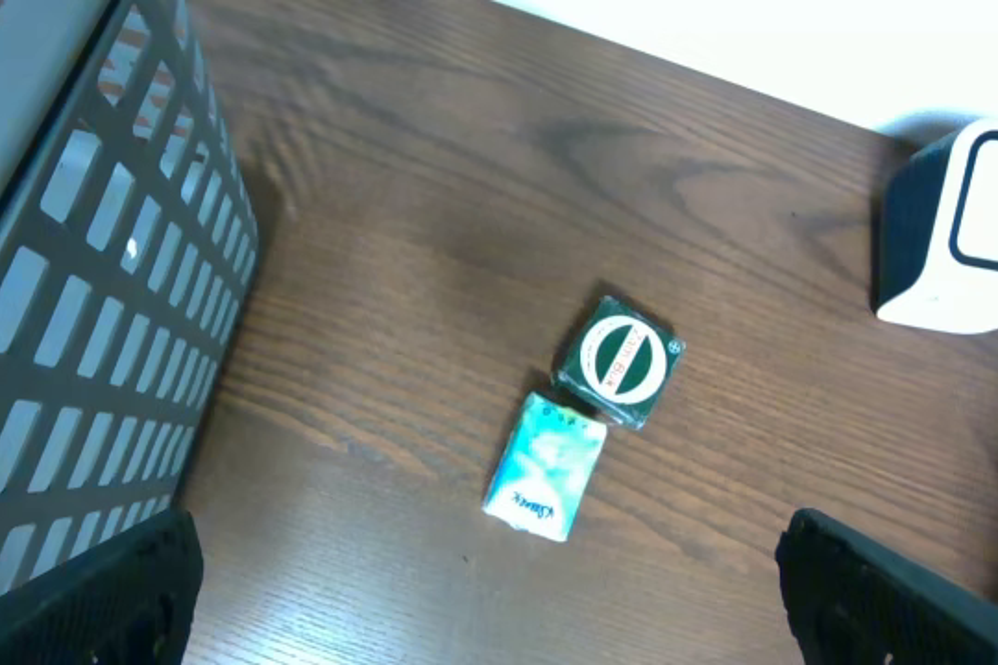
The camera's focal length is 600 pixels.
[request] Does the teal pack located at (557, 440) fit in 3.8 in of space side to side?
[reply] Yes
[request] What is the longest dimension of the teal pack located at (557, 440)? (in inches)
[reply] 2.9
